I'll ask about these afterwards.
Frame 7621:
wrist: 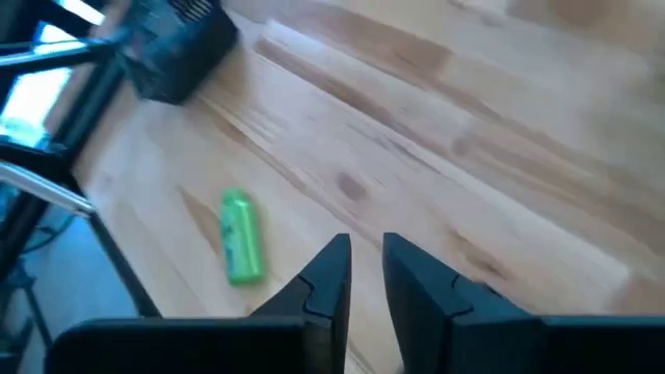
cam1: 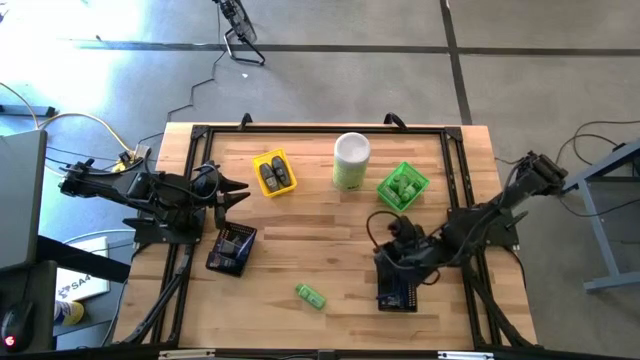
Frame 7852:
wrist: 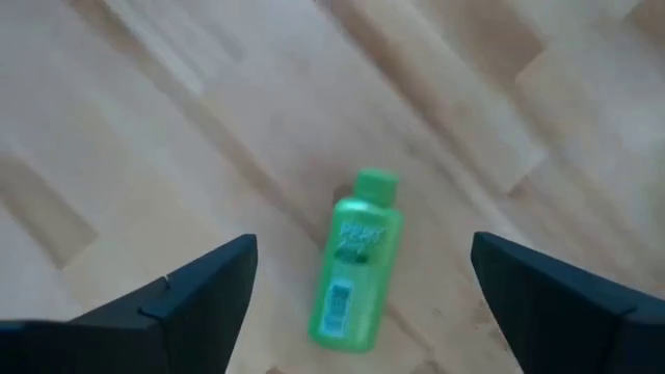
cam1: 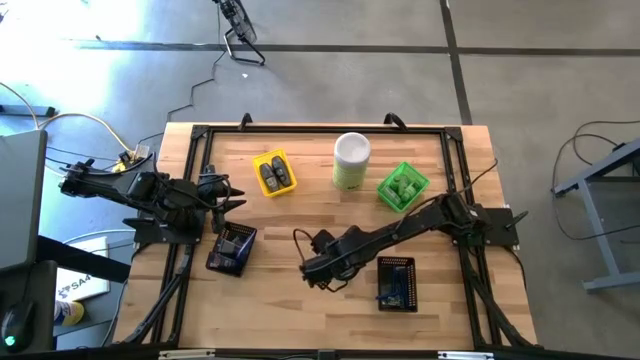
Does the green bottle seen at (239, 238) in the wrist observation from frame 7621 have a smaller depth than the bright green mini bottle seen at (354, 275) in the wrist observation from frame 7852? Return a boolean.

False

